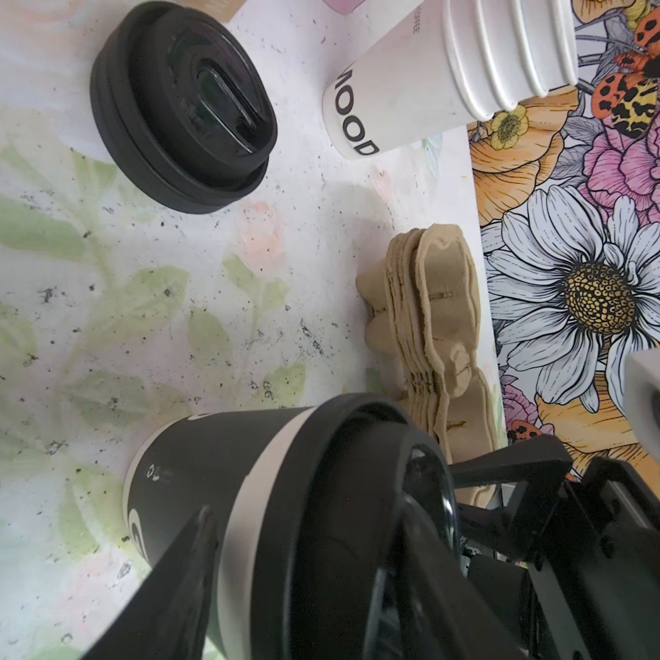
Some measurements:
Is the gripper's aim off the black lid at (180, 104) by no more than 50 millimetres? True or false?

False

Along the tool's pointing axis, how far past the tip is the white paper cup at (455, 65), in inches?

About 8.1 inches

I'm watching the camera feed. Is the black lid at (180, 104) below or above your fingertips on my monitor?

Above

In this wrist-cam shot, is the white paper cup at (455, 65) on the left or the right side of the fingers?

Right

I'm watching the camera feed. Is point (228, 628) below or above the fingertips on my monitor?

Below

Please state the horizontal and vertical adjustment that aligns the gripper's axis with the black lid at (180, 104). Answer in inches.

Left by 2.2 inches; up by 3.7 inches

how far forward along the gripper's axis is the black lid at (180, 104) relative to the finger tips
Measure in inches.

About 4.8 inches

